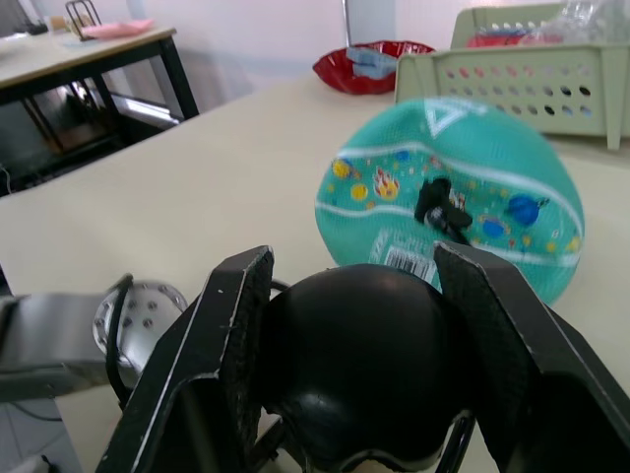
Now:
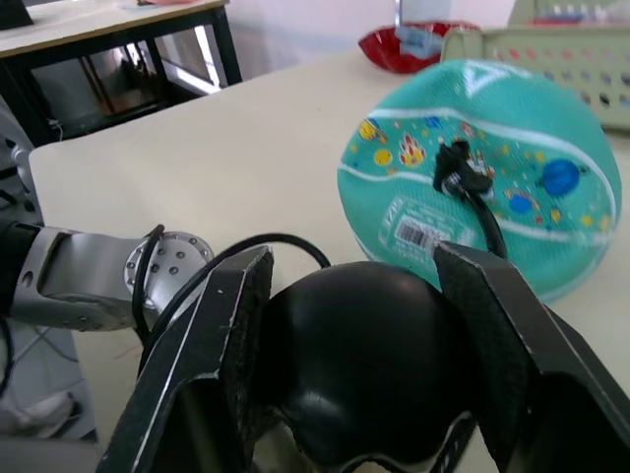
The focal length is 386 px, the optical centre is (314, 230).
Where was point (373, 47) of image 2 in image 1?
[327, 71]
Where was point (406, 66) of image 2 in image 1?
[361, 87]
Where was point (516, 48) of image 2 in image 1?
[465, 68]
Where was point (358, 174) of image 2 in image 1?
[338, 211]
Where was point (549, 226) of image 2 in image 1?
[523, 249]
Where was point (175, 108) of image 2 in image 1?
[134, 148]
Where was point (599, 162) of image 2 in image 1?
[559, 189]
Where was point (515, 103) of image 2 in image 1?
[478, 138]
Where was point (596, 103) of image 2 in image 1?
[542, 114]
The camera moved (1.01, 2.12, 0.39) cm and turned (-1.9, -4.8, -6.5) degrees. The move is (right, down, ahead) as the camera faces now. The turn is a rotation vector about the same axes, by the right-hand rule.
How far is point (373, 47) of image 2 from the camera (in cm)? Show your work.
Match in image 1: (327, 71)
Lens distortion: small
Without the rotation = (327, 71) rotated by (1.9, 4.8, 6.5) degrees = (379, 59)
Parallax in y = 59 - 47 = 12 px
Pixels from centre = 59 - 230 = -171 px
Depth = (focal length * move down - pixels from centre * move ahead) / parallax = (386 * 2.12 - (-171) * 0.39) / 12 = (818.32 - (-66.69)) / 12 = 885.01 / 12 = 73.8 cm
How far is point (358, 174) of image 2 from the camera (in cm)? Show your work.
Match in image 1: (338, 211)
Lens distortion: small
Without the rotation = (338, 211) rotated by (1.9, 4.8, 6.5) degrees = (373, 203)
Parallax in y = 203 - 174 = 29 px
Pixels from centre = 203 - 230 = -27 px
Depth = (focal length * move down - pixels from centre * move ahead) / parallax = (386 * 2.12 - (-27) * 0.39) / 29 = (818.32 - (-10.53)) / 29 = 828.85 / 29 = 28.6 cm
